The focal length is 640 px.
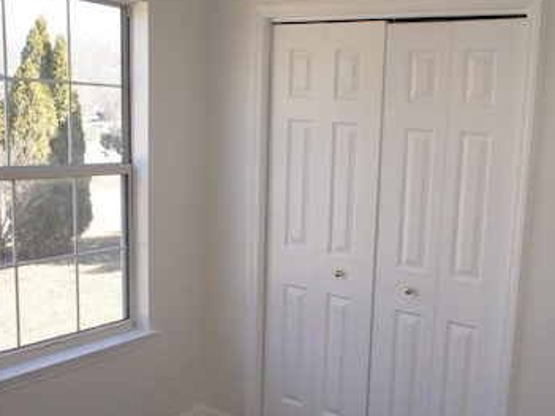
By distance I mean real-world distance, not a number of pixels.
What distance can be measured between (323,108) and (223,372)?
1.51 metres

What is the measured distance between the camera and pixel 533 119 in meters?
2.30

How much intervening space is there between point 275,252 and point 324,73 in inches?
35.9

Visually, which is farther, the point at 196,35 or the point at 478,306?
the point at 196,35

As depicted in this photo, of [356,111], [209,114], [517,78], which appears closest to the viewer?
[517,78]

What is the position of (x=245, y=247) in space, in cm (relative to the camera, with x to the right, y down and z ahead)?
(-15, 20, 329)

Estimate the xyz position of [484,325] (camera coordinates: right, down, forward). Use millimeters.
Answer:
(859, 486, 2547)

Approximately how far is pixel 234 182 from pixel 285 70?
62 cm

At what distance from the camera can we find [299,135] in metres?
3.07

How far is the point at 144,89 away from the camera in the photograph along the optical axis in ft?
10.1

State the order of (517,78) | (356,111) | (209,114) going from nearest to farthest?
(517,78), (356,111), (209,114)

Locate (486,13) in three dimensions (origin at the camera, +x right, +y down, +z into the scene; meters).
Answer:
(0.82, -0.76, 2.43)

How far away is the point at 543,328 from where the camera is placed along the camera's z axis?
2.36 metres

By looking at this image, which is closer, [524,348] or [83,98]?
[524,348]

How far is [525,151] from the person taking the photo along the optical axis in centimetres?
233

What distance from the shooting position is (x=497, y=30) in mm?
2433

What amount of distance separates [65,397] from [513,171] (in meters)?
2.13

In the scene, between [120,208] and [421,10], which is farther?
[120,208]

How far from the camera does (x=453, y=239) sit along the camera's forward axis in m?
2.62

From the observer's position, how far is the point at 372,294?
2.88 metres

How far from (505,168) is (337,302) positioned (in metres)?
1.04

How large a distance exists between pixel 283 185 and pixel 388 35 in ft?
2.88

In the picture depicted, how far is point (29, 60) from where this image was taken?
2.73 m
